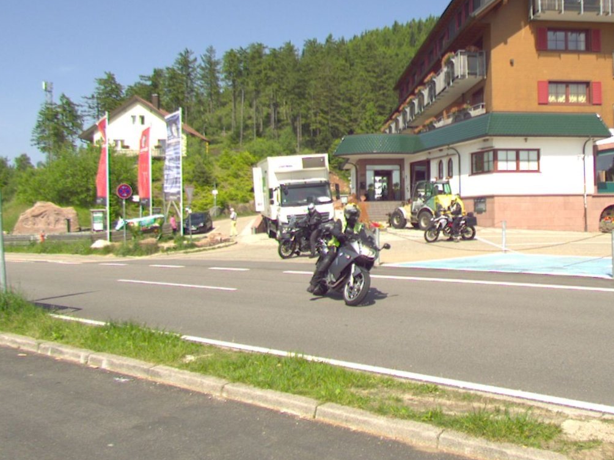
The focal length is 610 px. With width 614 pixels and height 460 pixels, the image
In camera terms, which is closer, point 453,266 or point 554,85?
point 453,266

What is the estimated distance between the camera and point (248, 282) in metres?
13.9

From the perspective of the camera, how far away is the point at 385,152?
126ft

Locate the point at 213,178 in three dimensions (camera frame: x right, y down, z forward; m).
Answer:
(-9.38, -5.18, 64.65)

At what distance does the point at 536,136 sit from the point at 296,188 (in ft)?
44.1

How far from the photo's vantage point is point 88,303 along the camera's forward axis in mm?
10893

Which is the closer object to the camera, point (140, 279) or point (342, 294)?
point (342, 294)

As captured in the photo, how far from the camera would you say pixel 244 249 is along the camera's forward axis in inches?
1042

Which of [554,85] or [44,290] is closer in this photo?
[44,290]

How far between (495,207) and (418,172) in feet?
52.5

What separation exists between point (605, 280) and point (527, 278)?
5.39 feet

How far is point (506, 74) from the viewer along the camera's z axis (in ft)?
104

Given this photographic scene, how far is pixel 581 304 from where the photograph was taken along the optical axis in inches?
352

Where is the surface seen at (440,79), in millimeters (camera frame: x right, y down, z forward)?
(8264, -9092, 36621)

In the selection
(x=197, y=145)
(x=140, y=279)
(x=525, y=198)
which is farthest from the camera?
(x=197, y=145)

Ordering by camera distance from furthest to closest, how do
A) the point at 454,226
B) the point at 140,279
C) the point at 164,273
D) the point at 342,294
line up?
the point at 454,226 → the point at 164,273 → the point at 140,279 → the point at 342,294

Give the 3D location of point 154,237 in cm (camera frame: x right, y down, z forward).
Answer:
(-694, 29, 2984)

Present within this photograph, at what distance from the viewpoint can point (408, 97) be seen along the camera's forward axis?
5085cm

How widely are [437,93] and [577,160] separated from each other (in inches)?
412

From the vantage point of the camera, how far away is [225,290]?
1247cm

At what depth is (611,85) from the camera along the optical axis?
3168cm

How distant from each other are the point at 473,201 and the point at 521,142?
4161 mm

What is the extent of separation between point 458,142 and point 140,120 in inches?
1939
